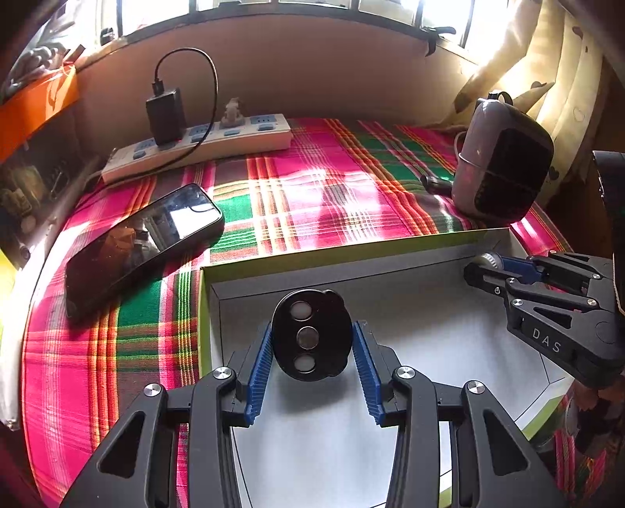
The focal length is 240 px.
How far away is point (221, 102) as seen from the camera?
32.2 centimetres

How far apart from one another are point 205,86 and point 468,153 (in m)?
0.399

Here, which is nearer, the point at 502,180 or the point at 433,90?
the point at 502,180

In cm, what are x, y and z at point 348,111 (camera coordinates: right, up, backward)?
(6.6, 29.2, -38.8)

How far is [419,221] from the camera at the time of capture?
20.4cm

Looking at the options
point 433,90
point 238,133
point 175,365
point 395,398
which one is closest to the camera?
point 395,398

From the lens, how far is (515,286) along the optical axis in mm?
109

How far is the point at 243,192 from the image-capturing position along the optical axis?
0.210 m

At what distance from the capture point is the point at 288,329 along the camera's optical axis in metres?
0.111

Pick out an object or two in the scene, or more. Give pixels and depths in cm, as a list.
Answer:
- plaid-covered desk (313, 188): 21.9 cm
- white box (391, 250): 14.3 cm

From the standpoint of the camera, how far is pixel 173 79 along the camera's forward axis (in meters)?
0.260

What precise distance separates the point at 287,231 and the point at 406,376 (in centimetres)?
13.7

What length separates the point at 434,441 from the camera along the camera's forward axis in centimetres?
4.4

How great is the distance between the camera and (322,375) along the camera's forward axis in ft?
0.364

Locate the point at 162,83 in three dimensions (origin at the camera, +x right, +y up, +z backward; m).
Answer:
(-0.181, 0.219, -0.184)

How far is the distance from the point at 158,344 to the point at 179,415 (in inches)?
3.16

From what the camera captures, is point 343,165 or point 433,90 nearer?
point 343,165

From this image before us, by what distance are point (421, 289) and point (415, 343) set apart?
0.041 metres
